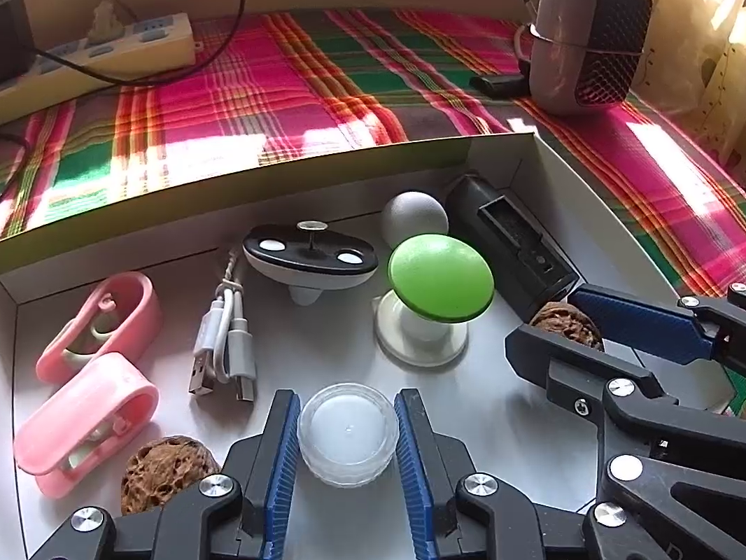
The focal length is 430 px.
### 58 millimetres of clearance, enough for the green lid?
yes

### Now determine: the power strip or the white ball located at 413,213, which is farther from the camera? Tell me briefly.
The power strip, I'd say.

